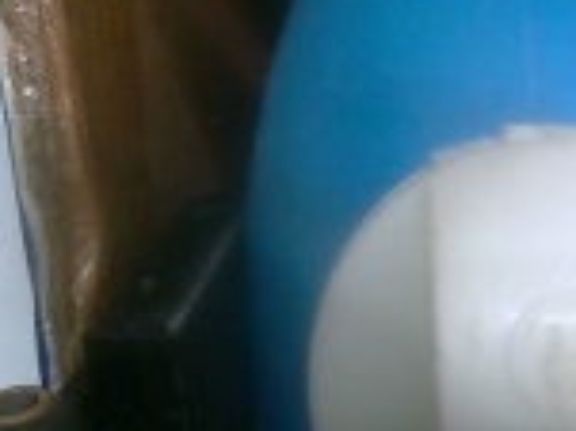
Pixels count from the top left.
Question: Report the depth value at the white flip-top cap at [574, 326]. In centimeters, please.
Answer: 5.5 cm.

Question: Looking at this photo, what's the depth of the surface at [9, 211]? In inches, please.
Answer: 10.7 in.

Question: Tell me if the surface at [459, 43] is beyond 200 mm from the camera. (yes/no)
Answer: No.

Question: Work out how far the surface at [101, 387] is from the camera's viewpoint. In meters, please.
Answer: 0.074 m.

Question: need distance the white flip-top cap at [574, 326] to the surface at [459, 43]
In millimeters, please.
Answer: 33 mm.

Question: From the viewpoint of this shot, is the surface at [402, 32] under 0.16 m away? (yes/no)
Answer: Yes.

